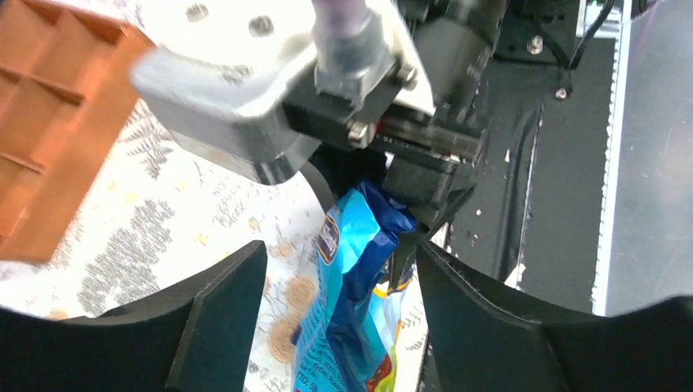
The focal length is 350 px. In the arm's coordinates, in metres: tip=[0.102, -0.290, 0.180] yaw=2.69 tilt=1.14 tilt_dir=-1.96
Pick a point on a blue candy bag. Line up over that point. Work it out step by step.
Blue candy bag: at (364, 241)
Spot straight below the gripper: (372, 270)
Offset right in the picture: about 0.011 m (measured in the arm's xy plane; from this camera angle, the point appears left of the landing spot)
Offset up in the picture: about -0.001 m
Picture right, in the arm's axes = (cos(yaw), sin(yaw)) = (cos(2.69), sin(2.69)) = (-0.900, 0.436)
Picture up, in the arm's axes = (-sin(yaw), cos(yaw)) = (-0.436, -0.900)
Move = offset right * picture right + offset up * picture up = 0.011 * (-0.900, 0.436) + (-0.001) * (-0.436, -0.900) = (-0.009, 0.006) m
Target = tip + move = (0.102, -0.290) + (-0.009, 0.006) = (0.093, -0.284) m
Distance to move = sqrt((-0.009)^2 + 0.006^2) = 0.011 m
Already lined up (within 0.02 m)? 0.011 < 0.02, so yes
